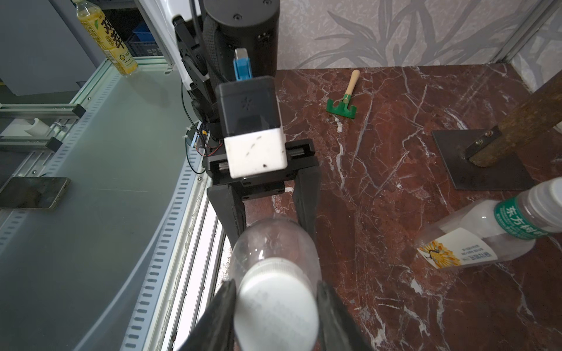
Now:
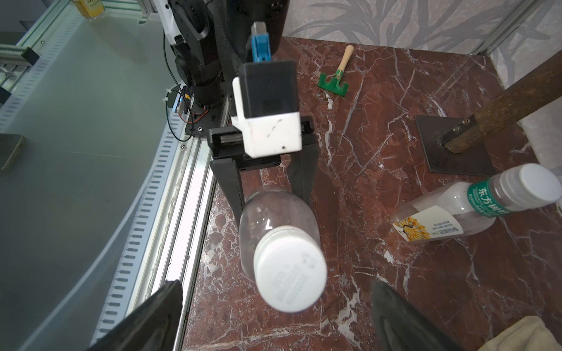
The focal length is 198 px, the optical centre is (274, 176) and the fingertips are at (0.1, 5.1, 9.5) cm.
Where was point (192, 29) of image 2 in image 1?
[198, 74]
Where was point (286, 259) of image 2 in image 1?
[269, 296]
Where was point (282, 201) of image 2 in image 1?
[276, 229]
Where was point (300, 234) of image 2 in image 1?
[288, 266]
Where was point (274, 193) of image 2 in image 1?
[271, 221]
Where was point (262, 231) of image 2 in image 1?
[252, 262]
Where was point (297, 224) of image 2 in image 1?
[288, 255]
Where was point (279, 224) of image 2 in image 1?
[269, 255]
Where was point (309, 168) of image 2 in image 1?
[310, 192]
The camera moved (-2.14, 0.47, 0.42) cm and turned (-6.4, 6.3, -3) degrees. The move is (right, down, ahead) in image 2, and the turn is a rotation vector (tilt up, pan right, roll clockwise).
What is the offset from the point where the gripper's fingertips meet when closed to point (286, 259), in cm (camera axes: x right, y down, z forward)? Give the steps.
In image 1: (269, 296)
Lens distortion: small
Without the rotation = (269, 296) rotated by (6.4, -6.3, 3) degrees = (243, 268)
Shift in x = 243 - 286 = -43 px
Pixels from centre = 243 - 274 = -31 px
Depth = (focal length * move right - pixels from centre * move ahead) / shift = (198 * (-2.14) - (-31) * 0.42) / (-43) = (-423.72 - (-13.02)) / (-43) = -410.7 / (-43) = 9.6 cm
Right of the camera ≈ 0.6 cm
Down from the camera ≈ 3.7 cm
Offset = (right, down, depth) - fingertips = (0.6, 3.7, 9.6) - (0.1, 5.1, 9.5) = (0.5, -1.4, 0.1) cm
Would the fingertips close on that exact spot? maybe
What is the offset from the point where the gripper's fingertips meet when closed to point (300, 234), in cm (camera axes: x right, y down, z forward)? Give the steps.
In image 1: (288, 266)
Lens distortion: small
Without the rotation = (288, 266) rotated by (6.4, -6.3, 3) degrees = (262, 240)
Shift in x = 262 - 300 = -38 px
Pixels from centre = 262 - 274 = -12 px
Depth = (focal length * move right - pixels from centre * move ahead) / shift = (198 * (-2.14) - (-12) * 0.42) / (-38) = (-423.72 - (-5.04)) / (-38) = -418.68 / (-38) = 11.0 cm
Right of the camera ≈ 1.5 cm
Down from the camera ≈ 3.0 cm
Offset = (right, down, depth) - fingertips = (1.5, 3.0, 11.0) - (0.1, 5.1, 9.5) = (1.4, -2.1, 1.5) cm
Would the fingertips close on that exact spot? no
